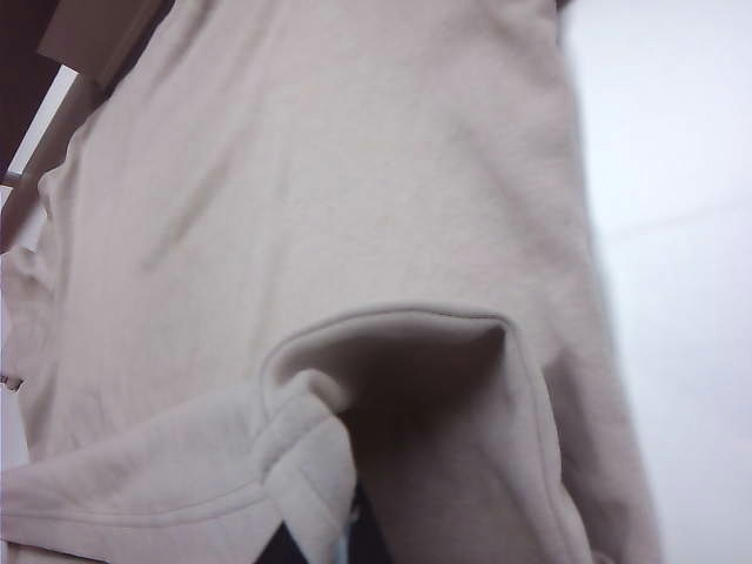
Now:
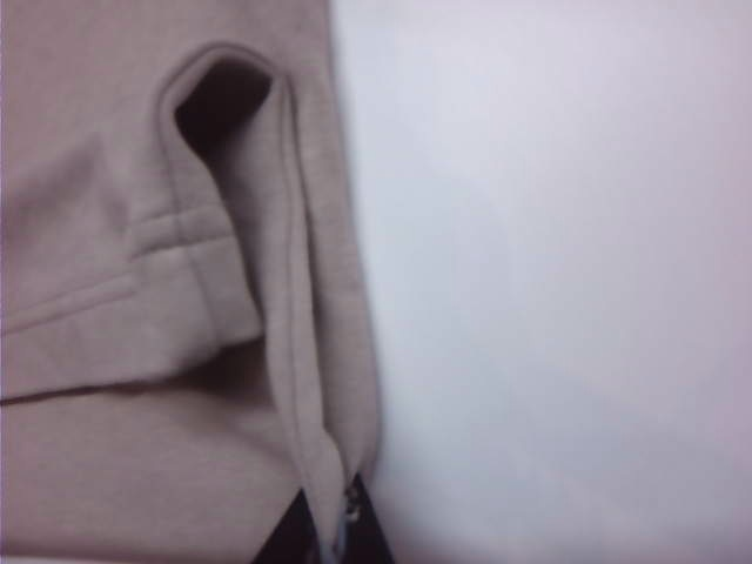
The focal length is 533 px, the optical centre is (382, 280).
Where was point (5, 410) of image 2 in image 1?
out of view
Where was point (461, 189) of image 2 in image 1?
out of view
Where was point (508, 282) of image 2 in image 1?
out of view
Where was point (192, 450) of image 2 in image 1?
out of view
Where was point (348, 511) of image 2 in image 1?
on the gripper
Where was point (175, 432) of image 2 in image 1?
out of view
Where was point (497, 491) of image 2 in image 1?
out of view
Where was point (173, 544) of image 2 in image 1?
out of view
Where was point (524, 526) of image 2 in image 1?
out of view
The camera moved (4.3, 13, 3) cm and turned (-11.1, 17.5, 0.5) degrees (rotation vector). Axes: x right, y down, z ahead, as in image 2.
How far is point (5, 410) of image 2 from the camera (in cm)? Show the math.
In image 1: out of view, so can't triangulate
Depth ≈ 18.3 cm
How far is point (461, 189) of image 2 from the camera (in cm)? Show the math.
In image 1: out of view, so can't triangulate
Depth ≈ 10.3 cm
